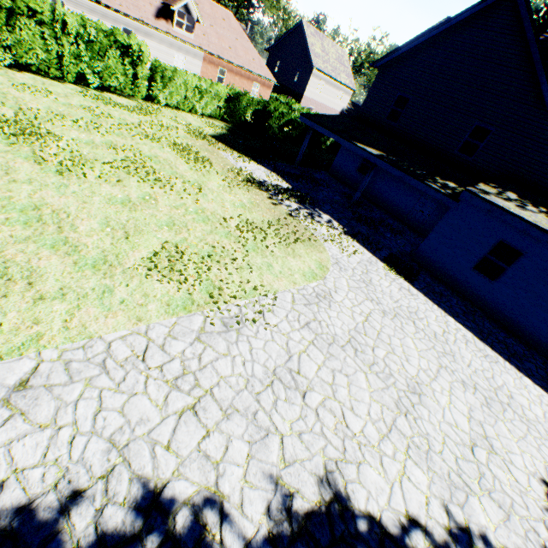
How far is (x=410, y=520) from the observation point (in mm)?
3906

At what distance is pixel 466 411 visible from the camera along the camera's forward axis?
239 inches

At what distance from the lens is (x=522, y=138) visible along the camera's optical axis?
1314 centimetres

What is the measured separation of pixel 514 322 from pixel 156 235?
42.3ft

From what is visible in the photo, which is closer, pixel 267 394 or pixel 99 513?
pixel 99 513

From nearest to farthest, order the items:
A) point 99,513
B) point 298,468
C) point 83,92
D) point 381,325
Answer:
point 99,513, point 298,468, point 381,325, point 83,92

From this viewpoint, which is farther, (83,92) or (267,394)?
(83,92)

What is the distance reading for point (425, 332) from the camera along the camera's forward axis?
8.02 meters

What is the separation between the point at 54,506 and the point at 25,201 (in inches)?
239

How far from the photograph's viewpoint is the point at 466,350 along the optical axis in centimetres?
808

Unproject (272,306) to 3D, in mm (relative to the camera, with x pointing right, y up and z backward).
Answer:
(-30, -750, -6402)

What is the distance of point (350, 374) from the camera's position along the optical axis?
18.5 ft

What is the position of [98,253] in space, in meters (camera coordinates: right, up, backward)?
(-3.61, 0.41, -5.65)

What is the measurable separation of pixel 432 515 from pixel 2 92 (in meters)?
17.2

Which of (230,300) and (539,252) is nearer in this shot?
(230,300)

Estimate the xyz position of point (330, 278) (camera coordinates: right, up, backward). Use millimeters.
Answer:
(1719, -144, -8398)

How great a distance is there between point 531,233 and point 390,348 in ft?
24.9

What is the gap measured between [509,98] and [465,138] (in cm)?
220

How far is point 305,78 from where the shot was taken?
39.2 metres

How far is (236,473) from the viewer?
356 centimetres

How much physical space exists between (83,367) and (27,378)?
1.93ft

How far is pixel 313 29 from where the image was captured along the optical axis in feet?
129

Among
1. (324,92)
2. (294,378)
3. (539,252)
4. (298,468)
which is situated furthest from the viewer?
(324,92)
